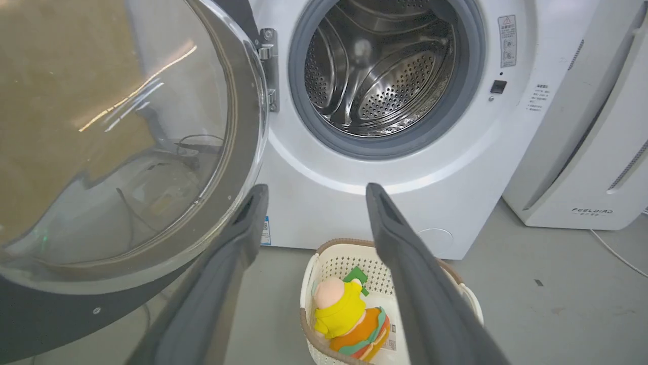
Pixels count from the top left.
Given the surface at (358,136) and the white slanted appliance located at (582,152), the farther one from the lens is the white slanted appliance located at (582,152).
The distance of the white slanted appliance located at (582,152) from the surface at (495,117) is about 423mm.
The camera is separated from the surface at (434,143) by 496mm.
The range from the camera to the surface at (495,117) is 455mm.
Seen from the camera, the surface at (232,350) lies at a depth of 490mm.
